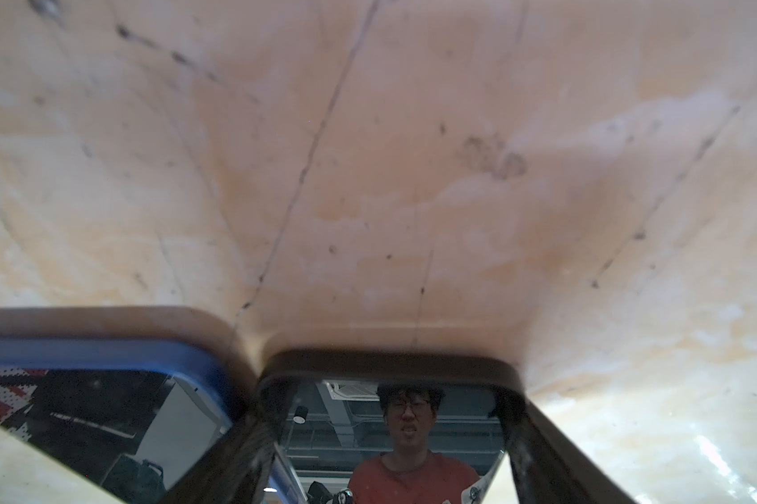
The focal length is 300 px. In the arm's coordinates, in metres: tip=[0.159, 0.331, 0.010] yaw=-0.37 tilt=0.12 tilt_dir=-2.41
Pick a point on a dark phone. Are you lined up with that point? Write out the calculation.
Dark phone: at (458, 407)
Going straight down, the gripper lands at: (387, 422)
Offset right in the picture ≈ 0.020 m
Offset up in the picture ≈ 0.011 m
Picture right, in the arm's axes = (cos(yaw), sin(yaw)) = (cos(-0.37), sin(-0.37)) = (0.932, -0.362)
Picture up, in the arm's axes = (-sin(yaw), cos(yaw)) = (0.362, 0.932)
Move = offset right × picture right + offset up × picture up = 0.020 × (0.932, -0.362) + 0.011 × (0.362, 0.932) = (0.023, 0.003) m
Goal = tip + move = (0.159, 0.331) + (0.023, 0.003) = (0.182, 0.334) m
Length of the move = √(0.023² + 0.003²) = 0.023 m
Lined up (within 0.02 m)? 0.023 ≥ 0.02, so no
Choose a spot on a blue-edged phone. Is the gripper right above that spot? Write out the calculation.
Blue-edged phone: at (95, 397)
Going straight down, the gripper lands at: (387, 422)
Offset right in the picture ≈ -0.078 m
Offset up in the picture ≈ 0.018 m
Picture right, in the arm's axes = (cos(yaw), sin(yaw)) = (cos(-0.37), sin(-0.37)) = (0.932, -0.362)
Picture up, in the arm's axes = (-sin(yaw), cos(yaw)) = (0.362, 0.932)
Move = offset right × picture right + offset up × picture up = -0.078 × (0.932, -0.362) + 0.018 × (0.362, 0.932) = (-0.066, 0.045) m
Goal = tip + move = (0.159, 0.331) + (-0.066, 0.045) = (0.093, 0.376) m
Length of the move = √((-0.066)² + 0.045²) = 0.080 m
Lined up (within 0.02 m)? 0.080 ≥ 0.02, so no
